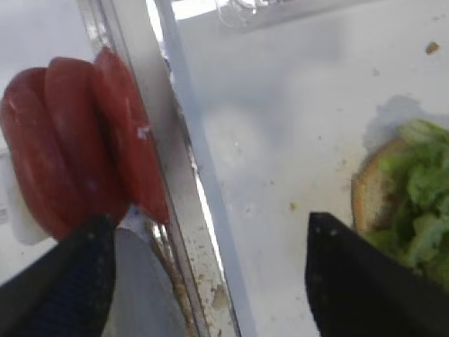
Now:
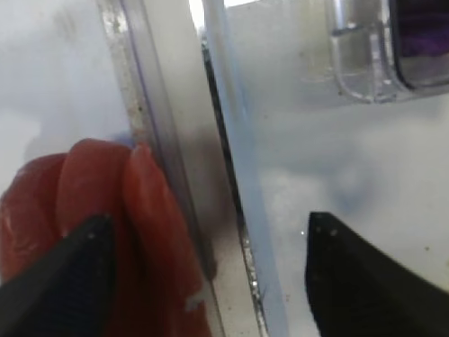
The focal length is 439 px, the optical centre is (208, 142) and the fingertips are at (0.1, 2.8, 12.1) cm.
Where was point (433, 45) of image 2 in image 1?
out of view
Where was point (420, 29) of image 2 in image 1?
out of view
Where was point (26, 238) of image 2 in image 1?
[25, 108]
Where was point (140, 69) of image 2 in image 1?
[100, 2]
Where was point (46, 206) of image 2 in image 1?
[37, 90]
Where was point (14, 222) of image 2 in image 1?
[16, 99]
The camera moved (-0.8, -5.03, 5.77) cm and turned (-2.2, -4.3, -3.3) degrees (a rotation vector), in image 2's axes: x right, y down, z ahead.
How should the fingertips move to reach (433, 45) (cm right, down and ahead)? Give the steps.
Same point in image 1: out of view, so can't triangulate
Depth by eye ≈ 14.9 cm
Right of the camera = (x - centre x) × depth / focal length = (433 - 208) × 14.9 / 439 = 7.6 cm
Down from the camera = (y - centre y) × depth / focal length = (45 - 142) × 14.9 / 439 = -3.3 cm
Offset = (right, down, depth) - fingertips = (7.6, -3.3, 14.9) - (0.1, 2.8, 12.1) = (7.5, -6.1, 2.8) cm
Between the fingers? no
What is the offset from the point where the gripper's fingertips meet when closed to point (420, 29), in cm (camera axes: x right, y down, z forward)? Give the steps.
Same point in image 1: out of view, so can't triangulate
Depth by eye ≈ 14.8 cm
Right of the camera = (x - centre x) × depth / focal length = (420 - 208) × 14.8 / 439 = 7.1 cm
Down from the camera = (y - centre y) × depth / focal length = (29 - 142) × 14.8 / 439 = -3.8 cm
Offset = (right, down, depth) - fingertips = (7.1, -3.8, 14.8) - (0.1, 2.8, 12.1) = (7.0, -6.6, 2.7) cm
Between the fingers? no
